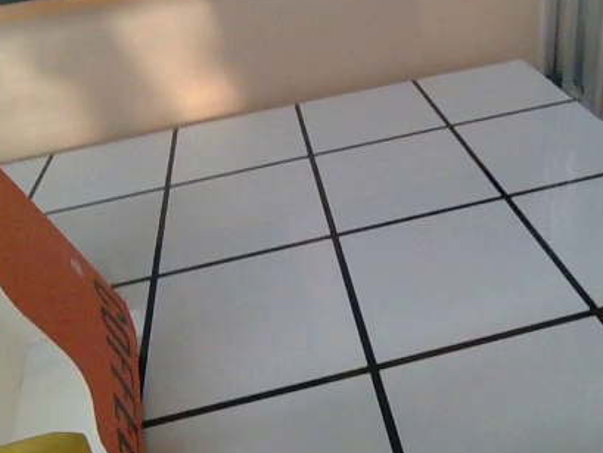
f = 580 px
the spot at x=358, y=208 depth estimate ... 341 mm
viewer distance to the spot at x=591, y=192 ... 309 mm
the spot at x=462, y=6 distance from viewpoint ... 470 mm
